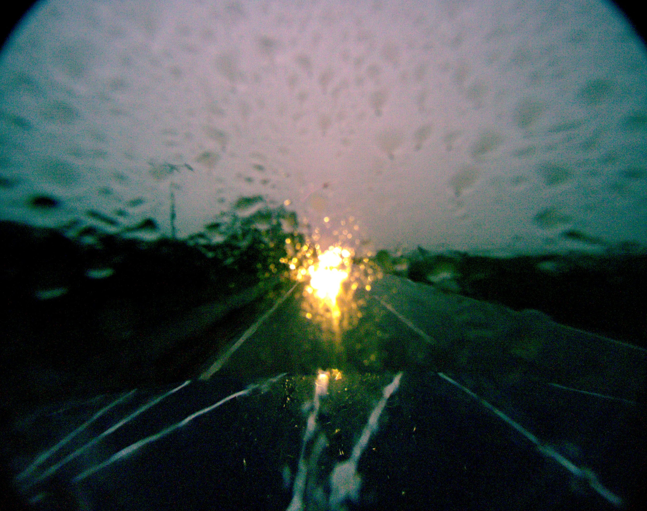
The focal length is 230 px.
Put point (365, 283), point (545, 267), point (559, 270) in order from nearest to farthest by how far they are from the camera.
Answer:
point (365, 283), point (559, 270), point (545, 267)

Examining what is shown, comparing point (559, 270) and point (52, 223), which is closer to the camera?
point (52, 223)

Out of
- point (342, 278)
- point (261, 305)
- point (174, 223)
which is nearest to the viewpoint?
point (261, 305)

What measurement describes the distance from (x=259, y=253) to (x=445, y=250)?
97.1 ft

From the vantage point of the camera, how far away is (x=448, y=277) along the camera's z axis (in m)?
27.0

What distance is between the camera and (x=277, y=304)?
26.1 ft

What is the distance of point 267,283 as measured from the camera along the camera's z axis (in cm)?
1673

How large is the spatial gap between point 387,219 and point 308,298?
23.3 ft

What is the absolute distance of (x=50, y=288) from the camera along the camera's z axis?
6586mm

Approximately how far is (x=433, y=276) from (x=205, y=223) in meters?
48.1

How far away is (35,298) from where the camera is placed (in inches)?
230

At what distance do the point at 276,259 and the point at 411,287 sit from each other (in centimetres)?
2473

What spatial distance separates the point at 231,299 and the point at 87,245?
20.5 feet

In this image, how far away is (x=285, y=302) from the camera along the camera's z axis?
8.32m

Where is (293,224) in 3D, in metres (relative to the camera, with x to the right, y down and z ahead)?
(-6.81, -7.29, 49.77)

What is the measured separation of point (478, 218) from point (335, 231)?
4.33 feet

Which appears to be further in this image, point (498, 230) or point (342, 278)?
point (342, 278)

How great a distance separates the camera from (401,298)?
909 cm

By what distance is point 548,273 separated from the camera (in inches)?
1123

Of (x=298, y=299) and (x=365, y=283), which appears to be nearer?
(x=298, y=299)

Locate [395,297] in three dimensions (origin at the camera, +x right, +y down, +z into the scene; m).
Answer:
(2.86, 1.58, 9.21)

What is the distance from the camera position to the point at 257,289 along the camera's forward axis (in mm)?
13824

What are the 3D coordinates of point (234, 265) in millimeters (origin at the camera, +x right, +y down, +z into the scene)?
(-7251, 598, 18280)
